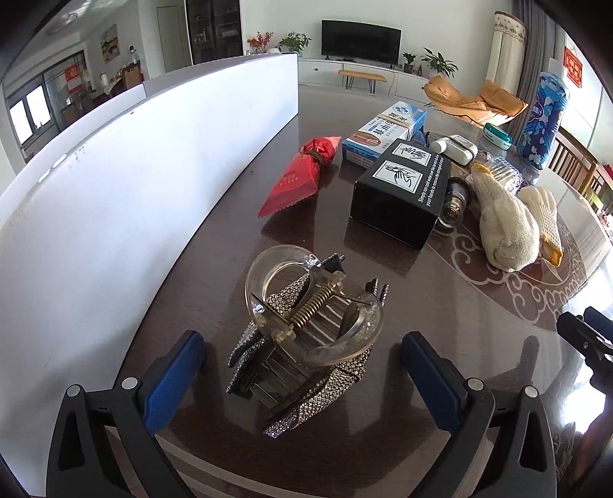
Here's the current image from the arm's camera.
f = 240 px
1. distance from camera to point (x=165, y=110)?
I'd say 91 millimeters.
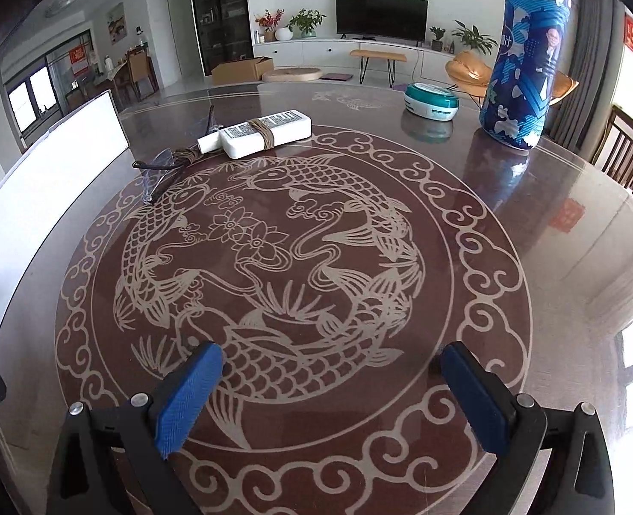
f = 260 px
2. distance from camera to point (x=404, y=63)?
I'd say 1879 millimeters.
